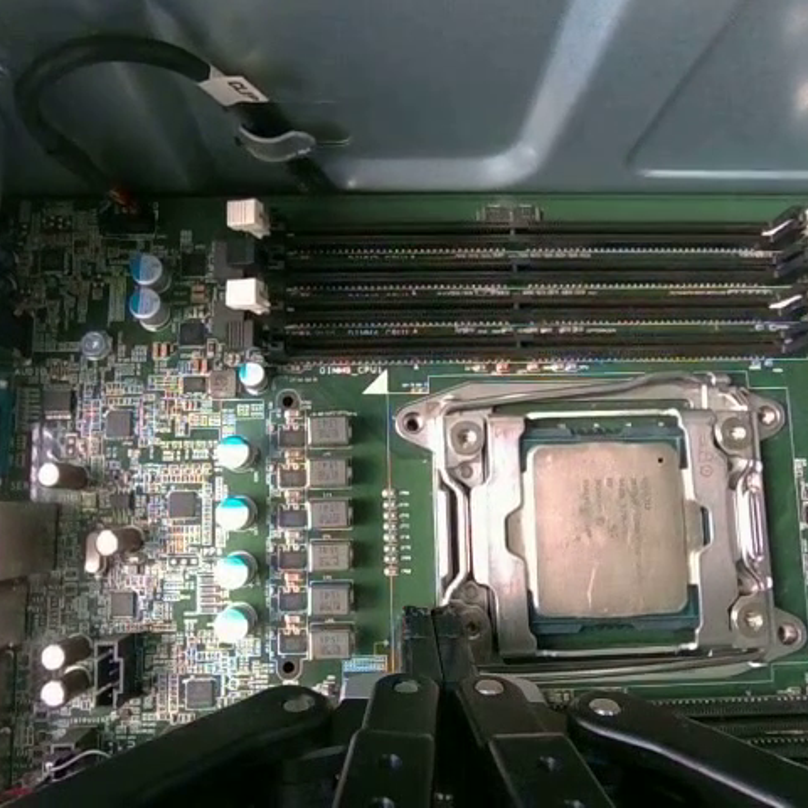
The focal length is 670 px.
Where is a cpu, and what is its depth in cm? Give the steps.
Position in the image: (606, 542)
Endpoints: (601, 441), (606, 616)
Span in pixels = √((606 − 601)² + (616 − 441)²) = 175 px
Physical span ≈ 4.3 cm
Depth = focal length × physical span / span in pixels = 670 × 4.3 / 175 = 16.5 cm
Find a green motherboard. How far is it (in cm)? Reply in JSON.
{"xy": [182, 453], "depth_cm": 17.3}
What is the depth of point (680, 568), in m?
0.17
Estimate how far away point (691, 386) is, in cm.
17.7
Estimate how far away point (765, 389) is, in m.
0.18
